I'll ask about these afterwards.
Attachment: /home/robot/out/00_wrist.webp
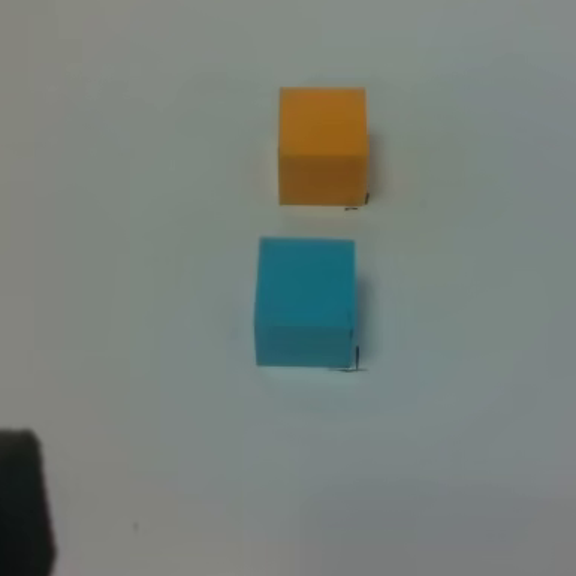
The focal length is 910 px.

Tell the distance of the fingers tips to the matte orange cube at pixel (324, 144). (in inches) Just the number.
11.7
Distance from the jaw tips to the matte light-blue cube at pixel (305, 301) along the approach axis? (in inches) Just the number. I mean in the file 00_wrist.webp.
9.0
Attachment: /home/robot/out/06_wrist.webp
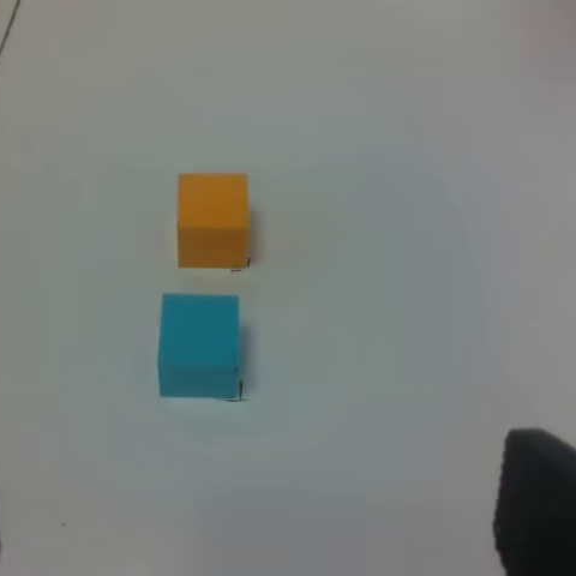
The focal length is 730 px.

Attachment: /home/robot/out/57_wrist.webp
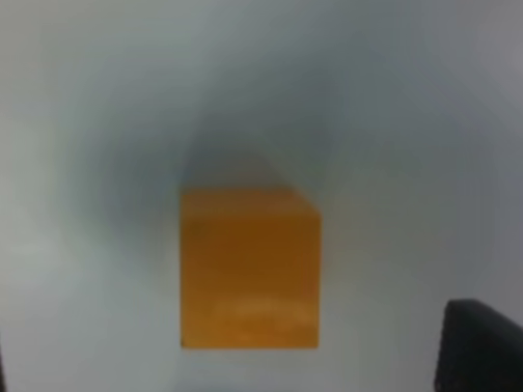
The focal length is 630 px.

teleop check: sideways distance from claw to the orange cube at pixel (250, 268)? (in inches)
right by 0.6
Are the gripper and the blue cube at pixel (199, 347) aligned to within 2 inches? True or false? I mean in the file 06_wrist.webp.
False.
